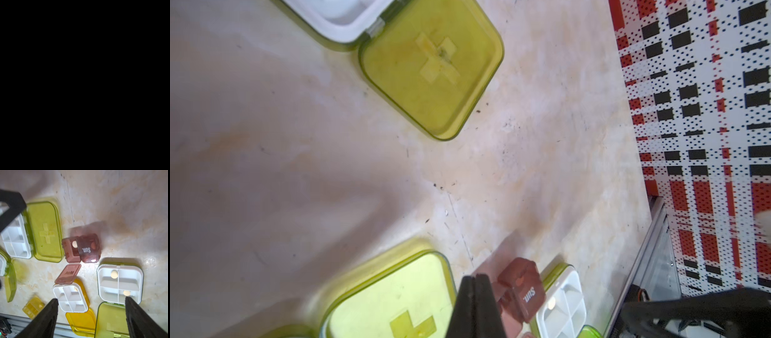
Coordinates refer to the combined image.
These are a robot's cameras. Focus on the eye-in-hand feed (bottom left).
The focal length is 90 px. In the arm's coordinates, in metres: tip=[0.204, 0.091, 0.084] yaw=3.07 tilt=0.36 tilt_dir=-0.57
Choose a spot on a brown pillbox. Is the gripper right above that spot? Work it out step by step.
Brown pillbox: pixel (81, 249)
Where the gripper would land: (103, 273)
Error right in the picture ~ -0.032 m
Error up in the picture ~ 0.039 m
Picture right, in the arm's axes = (cos(yaw), sin(yaw)) = (cos(3.07), sin(3.07)) = (-0.997, 0.072)
Picture up, in the arm's axes = (-sin(yaw), cos(yaw)) = (-0.072, -0.997)
Move = error right * picture right + error up * picture up = -0.032 * (-0.997, 0.072) + 0.039 * (-0.072, -0.997) = (0.029, -0.041) m
Target = tip + move = (0.204, 0.091) + (0.029, -0.041) = (0.233, 0.050) m
Length of the move = sqrt(0.029**2 + (-0.041)**2) = 0.050 m
Lined up (within 0.02 m)? 0.050 >= 0.02, so no
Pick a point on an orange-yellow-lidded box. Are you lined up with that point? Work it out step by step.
Orange-yellow-lidded box: pixel (71, 299)
Where the gripper would land: (103, 273)
Error right in the picture ~ -0.061 m
Error up in the picture ~ -0.064 m
Picture right, in the arm's axes = (cos(yaw), sin(yaw)) = (cos(3.07), sin(3.07)) = (-0.997, 0.072)
Picture up, in the arm's axes = (-sin(yaw), cos(yaw)) = (-0.072, -0.997)
Move = error right * picture right + error up * picture up = -0.061 * (-0.997, 0.072) + (-0.064) * (-0.072, -0.997) = (0.065, 0.059) m
Target = tip + move = (0.204, 0.091) + (0.065, 0.059) = (0.269, 0.150) m
Length of the move = sqrt(0.065**2 + 0.059**2) = 0.088 m
Lined up (within 0.02 m)? 0.088 >= 0.02, so no
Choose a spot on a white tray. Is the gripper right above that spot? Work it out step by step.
White tray: pixel (119, 281)
Where the gripper would land: (103, 273)
Error right in the picture ~ 0.027 m
Error up in the picture ~ -0.009 m
Picture right, in the arm's axes = (cos(yaw), sin(yaw)) = (cos(3.07), sin(3.07)) = (-0.997, 0.072)
Picture up, in the arm's axes = (-sin(yaw), cos(yaw)) = (-0.072, -0.997)
Move = error right * picture right + error up * picture up = 0.027 * (-0.997, 0.072) + (-0.009) * (-0.072, -0.997) = (-0.026, 0.011) m
Target = tip + move = (0.204, 0.091) + (-0.026, 0.011) = (0.178, 0.102) m
Length of the move = sqrt((-0.026)**2 + 0.011**2) = 0.028 m
Lined up (within 0.02 m)? 0.028 >= 0.02, so no
